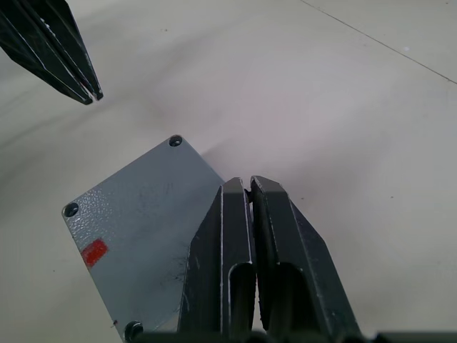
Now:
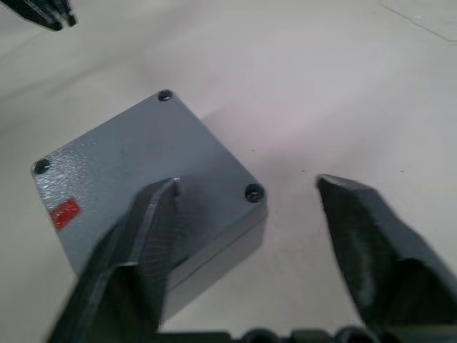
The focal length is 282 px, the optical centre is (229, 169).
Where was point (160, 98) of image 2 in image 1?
[171, 144]
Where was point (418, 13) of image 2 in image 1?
[400, 45]
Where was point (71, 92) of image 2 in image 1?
[88, 131]
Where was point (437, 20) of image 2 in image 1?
[417, 51]
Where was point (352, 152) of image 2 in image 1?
[345, 179]
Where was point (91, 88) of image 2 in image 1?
[106, 127]
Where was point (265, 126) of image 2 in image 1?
[266, 158]
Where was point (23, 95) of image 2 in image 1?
[45, 135]
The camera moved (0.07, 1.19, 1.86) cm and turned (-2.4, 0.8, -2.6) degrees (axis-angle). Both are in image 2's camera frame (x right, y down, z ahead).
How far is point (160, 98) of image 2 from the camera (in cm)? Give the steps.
Same point in image 1: (171, 144)
Lens distortion: small
With the camera's turn undone = (171, 144) rotated by (2.4, -0.8, 2.6) degrees = (168, 129)
Parallax in y = 129 - 98 = 31 px
Pixels from centre = 129 - 169 = -40 px
Depth = (focal length × move down - pixels from centre × move ahead) / parallax = (282 × 1.19 - (-40) × 1.86) / 31 = (335.58 - (-74.4)) / 31 = 409.98 / 31 = 13.2 cm
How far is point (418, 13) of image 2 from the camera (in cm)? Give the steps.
Same point in image 1: (400, 45)
Lens distortion: small
With the camera's turn undone = (400, 45) rotated by (2.4, -0.8, 2.6) degrees = (404, 40)
Parallax in y = 40 - 13 = 27 px
Pixels from centre = 40 - 169 = -129 px
Depth = (focal length × move down - pixels from centre × move ahead) / parallax = (282 × 1.19 - (-129) × 1.86) / 27 = (335.58 - (-239.94)) / 27 = 575.52 / 27 = 21.3 cm
